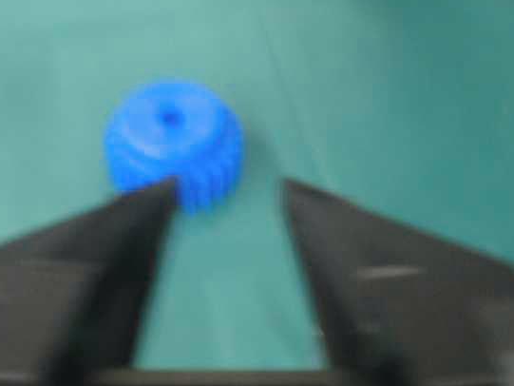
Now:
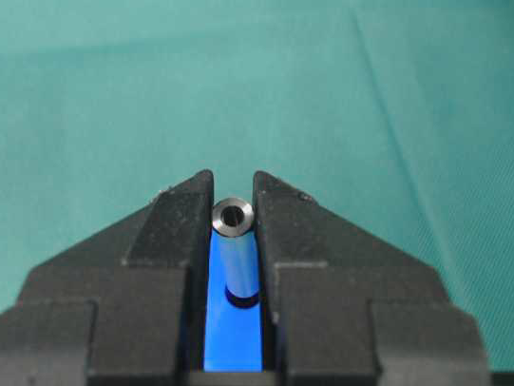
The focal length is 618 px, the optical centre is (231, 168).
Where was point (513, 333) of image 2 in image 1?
[349, 164]
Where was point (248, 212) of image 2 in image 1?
moved
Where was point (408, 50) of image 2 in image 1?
[290, 21]
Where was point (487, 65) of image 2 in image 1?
[342, 28]
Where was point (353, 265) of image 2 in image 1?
on the gripper
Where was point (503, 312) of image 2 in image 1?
[343, 153]
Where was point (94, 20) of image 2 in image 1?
[78, 5]
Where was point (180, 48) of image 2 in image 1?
[137, 20]
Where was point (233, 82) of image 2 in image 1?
[172, 38]
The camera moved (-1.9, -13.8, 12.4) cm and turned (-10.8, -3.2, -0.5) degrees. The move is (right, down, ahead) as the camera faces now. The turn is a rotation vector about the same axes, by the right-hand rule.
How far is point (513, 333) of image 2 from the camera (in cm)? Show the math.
In image 1: (349, 164)
Lens distortion: small
Without the rotation = (349, 164) rotated by (10.8, 3.2, 0.5) degrees = (388, 46)
Parallax in y = 46 - 333 = -287 px
Pixels from centre = 46 - 168 = -122 px
Depth = (focal length * move down - pixels from centre * move ahead) / parallax = (618 * (-13.8) - (-122) * 12.4) / (-287) = (-8528.4 - (-1512.8)) / (-287) = -7015.6 / (-287) = 24.4 cm
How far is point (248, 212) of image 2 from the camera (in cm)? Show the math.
In image 1: it moved, so can't triangulate
Depth by eye ≈ 14.7 cm
